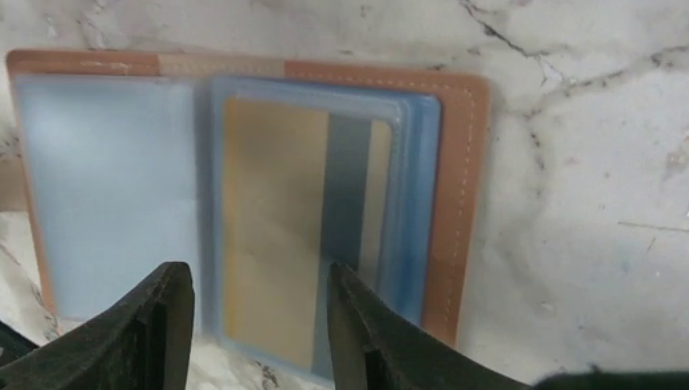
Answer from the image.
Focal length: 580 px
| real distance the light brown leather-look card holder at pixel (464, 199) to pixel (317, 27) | 6.3cm |
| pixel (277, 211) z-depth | 17.9cm |
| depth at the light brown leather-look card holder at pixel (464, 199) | 15.9cm |
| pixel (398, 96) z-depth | 15.4cm |
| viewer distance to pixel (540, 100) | 15.2cm |
